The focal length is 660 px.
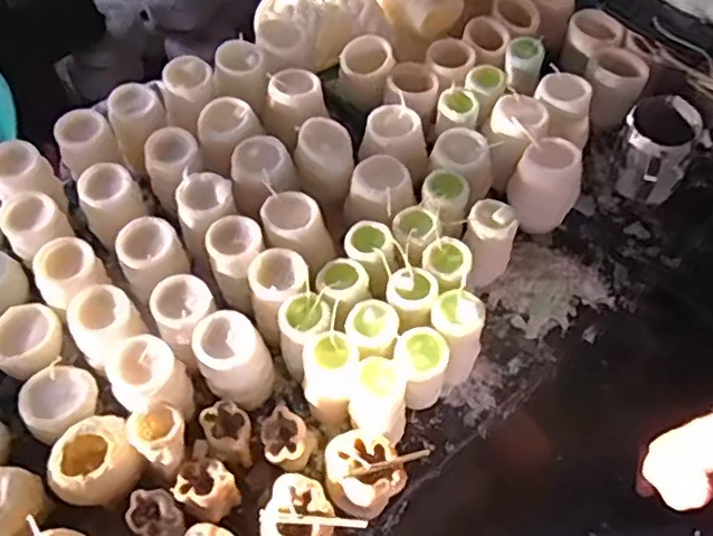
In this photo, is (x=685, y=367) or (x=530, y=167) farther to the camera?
(x=685, y=367)

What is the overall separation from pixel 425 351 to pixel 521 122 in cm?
31.2

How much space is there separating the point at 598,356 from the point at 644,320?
0.460 ft

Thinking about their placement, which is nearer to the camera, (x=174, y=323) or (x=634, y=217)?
(x=174, y=323)

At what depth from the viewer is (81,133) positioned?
2.468 ft

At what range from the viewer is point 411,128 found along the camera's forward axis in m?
0.764

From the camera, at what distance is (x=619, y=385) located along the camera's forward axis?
4.741 feet

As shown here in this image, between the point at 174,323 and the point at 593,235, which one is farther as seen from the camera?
the point at 593,235

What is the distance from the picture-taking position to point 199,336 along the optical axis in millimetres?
628

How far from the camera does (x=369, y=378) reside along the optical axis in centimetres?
61.5

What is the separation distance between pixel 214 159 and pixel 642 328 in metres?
0.986

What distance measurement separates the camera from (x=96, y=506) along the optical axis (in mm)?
617

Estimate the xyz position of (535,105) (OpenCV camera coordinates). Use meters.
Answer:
(0.214, -0.193, 0.787)

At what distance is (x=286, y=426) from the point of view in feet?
2.052

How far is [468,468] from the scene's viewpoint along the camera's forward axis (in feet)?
4.226

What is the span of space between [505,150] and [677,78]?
27.3cm

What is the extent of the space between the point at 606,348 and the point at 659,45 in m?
0.730

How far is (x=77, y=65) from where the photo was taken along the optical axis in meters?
1.733

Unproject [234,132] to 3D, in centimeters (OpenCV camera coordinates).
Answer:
(-14.0, -15.5, 75.5)

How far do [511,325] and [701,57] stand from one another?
44.2cm

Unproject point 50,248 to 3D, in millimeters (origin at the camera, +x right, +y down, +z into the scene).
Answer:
(-308, -19, 664)

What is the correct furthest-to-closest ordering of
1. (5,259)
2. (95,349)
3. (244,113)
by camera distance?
(244,113), (5,259), (95,349)

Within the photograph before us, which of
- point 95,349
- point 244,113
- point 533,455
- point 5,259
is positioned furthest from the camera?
point 533,455
